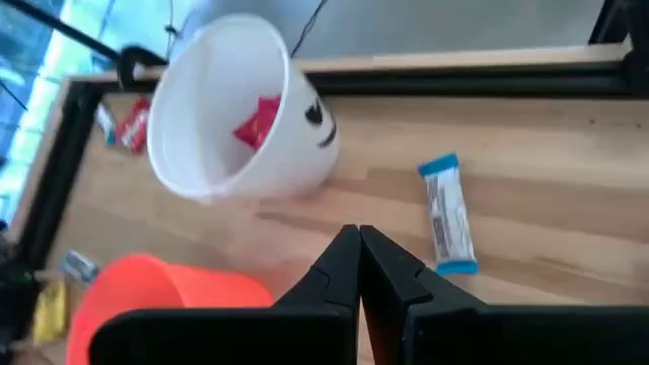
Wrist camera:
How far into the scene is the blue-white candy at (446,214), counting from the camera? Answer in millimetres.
250 mm.
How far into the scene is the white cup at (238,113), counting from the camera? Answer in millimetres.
345 mm.
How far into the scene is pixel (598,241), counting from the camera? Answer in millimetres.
216 mm.
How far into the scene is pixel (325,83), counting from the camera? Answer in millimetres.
330 mm.
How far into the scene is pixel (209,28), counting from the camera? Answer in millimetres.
272 mm.
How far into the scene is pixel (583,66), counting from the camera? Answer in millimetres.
231 mm.
